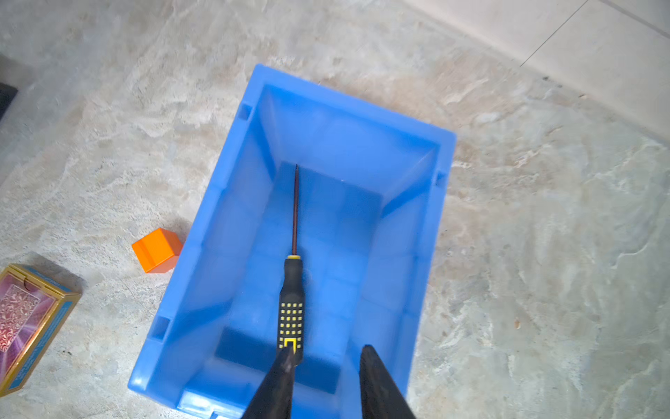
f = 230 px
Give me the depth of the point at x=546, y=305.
10.6 in
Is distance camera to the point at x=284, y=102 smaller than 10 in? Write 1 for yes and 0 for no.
1
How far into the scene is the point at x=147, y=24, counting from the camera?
11.8 in
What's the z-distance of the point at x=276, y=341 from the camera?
9.5 in
